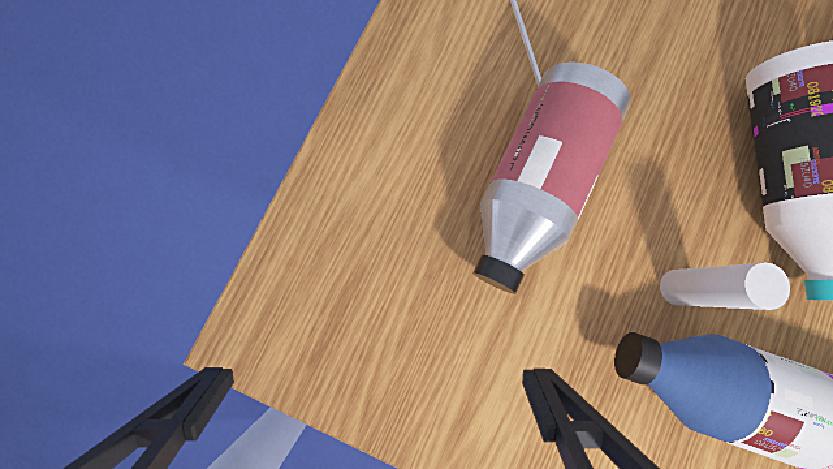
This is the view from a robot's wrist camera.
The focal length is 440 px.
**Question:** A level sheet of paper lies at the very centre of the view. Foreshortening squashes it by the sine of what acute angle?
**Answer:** 82°

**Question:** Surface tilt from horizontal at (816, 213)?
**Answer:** 52°

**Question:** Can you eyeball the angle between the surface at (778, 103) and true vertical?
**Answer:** 18°

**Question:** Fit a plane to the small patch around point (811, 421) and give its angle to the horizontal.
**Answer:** 4°

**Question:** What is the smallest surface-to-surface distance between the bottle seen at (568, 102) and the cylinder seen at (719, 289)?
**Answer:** 8.4 centimetres

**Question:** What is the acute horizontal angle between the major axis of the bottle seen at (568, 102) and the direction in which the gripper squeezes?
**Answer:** 63°

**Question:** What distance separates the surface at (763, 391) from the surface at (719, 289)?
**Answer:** 6.0 centimetres

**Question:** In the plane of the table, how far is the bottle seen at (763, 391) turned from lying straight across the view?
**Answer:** 19°

